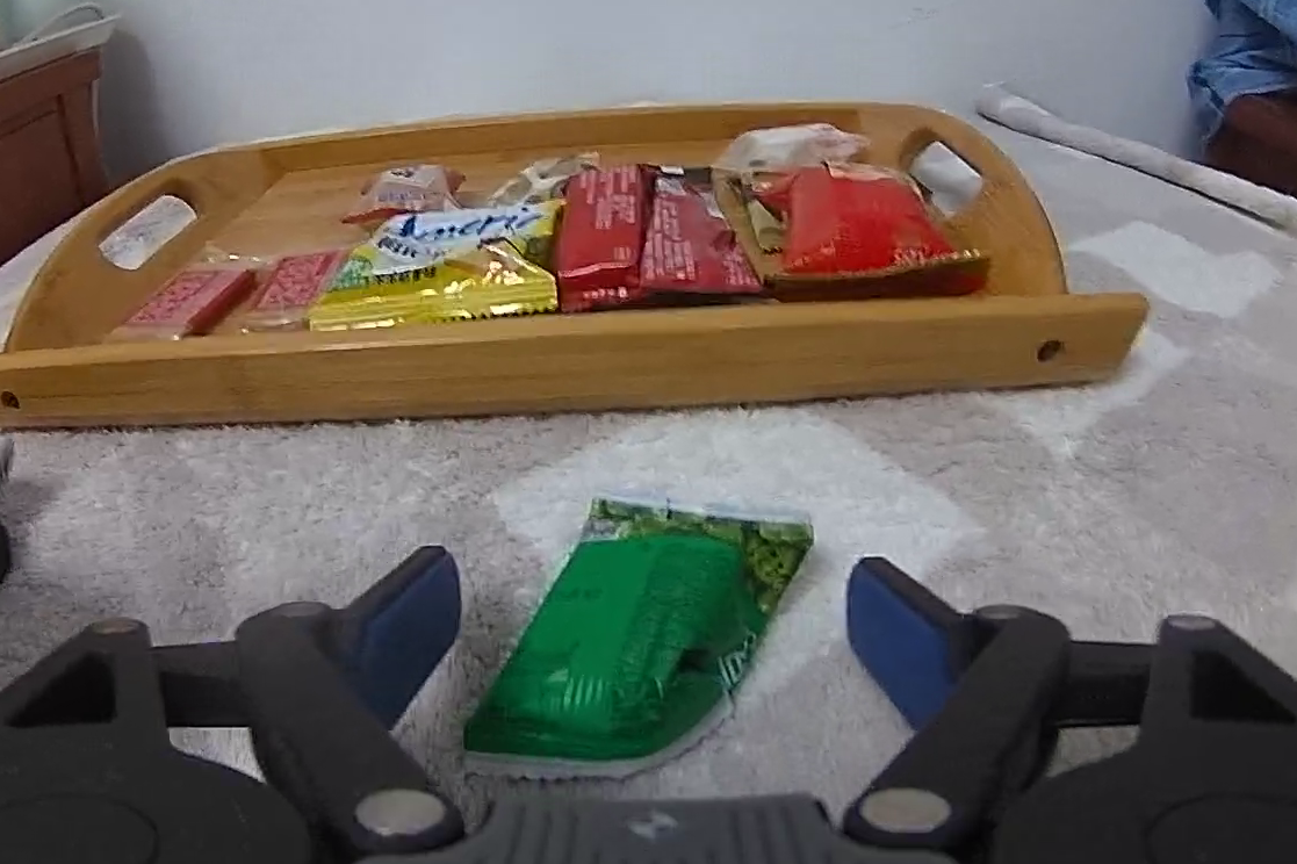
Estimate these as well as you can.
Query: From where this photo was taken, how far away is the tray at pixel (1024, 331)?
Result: Looks like 220 millimetres.
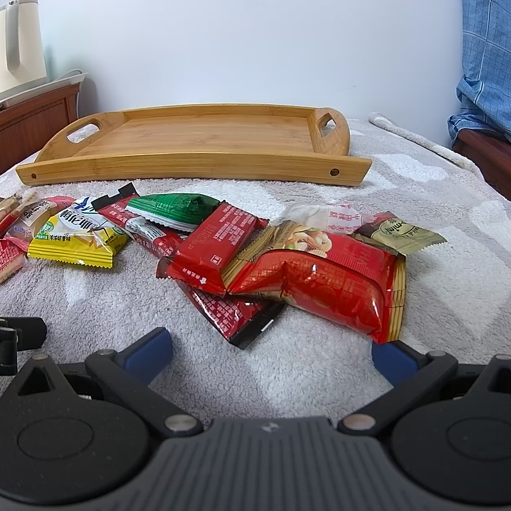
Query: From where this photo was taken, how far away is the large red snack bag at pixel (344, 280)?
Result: Looks like 141 millimetres.
